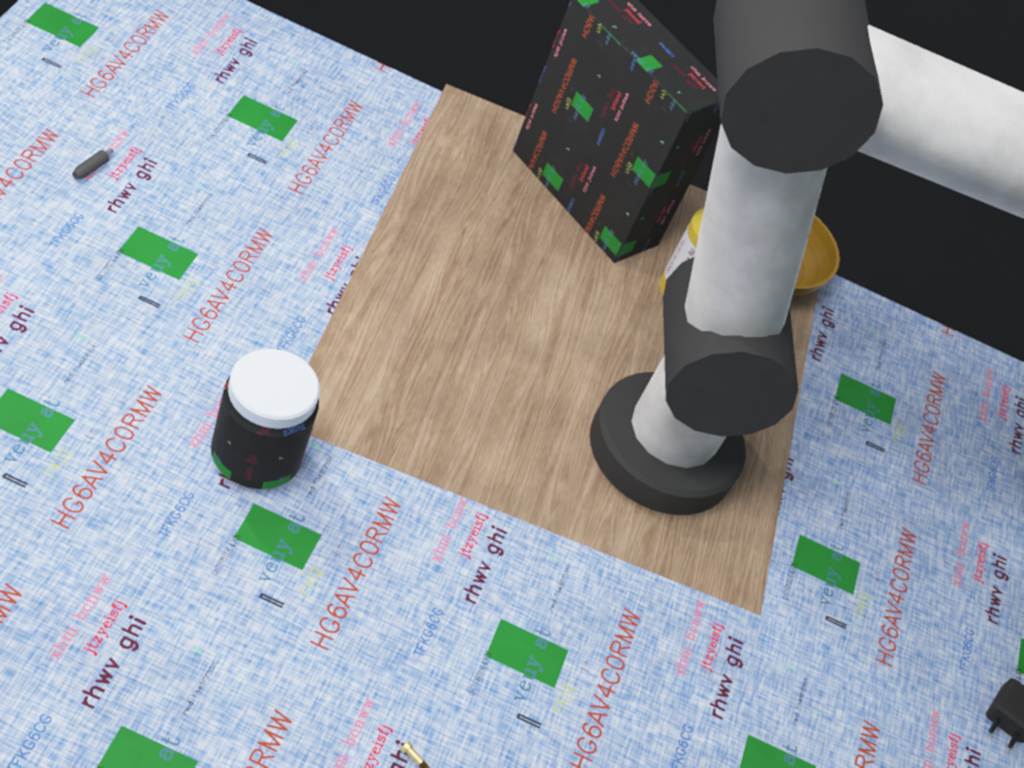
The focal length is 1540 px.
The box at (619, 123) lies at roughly 1.4 meters from the camera.
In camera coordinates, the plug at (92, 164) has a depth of 1.4 meters.
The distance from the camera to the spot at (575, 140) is 1.5 meters.
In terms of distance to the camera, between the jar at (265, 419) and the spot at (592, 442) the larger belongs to the spot at (592, 442).
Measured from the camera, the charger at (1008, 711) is 1.3 meters away.
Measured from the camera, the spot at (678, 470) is 1.3 meters away.
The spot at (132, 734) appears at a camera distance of 1.1 meters.
